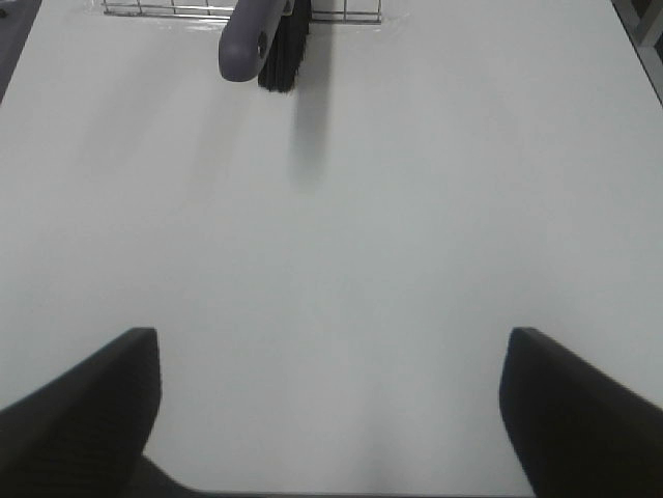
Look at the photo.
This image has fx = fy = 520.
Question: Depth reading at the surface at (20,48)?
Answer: About 527 millimeters

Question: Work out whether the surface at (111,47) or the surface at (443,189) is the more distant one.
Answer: The surface at (111,47)

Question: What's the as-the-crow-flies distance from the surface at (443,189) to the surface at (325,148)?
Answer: About 109 millimeters

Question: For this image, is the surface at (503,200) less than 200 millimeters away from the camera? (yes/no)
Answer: No

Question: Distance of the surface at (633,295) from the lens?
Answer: About 382 millimeters

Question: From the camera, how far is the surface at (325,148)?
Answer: About 461 millimeters

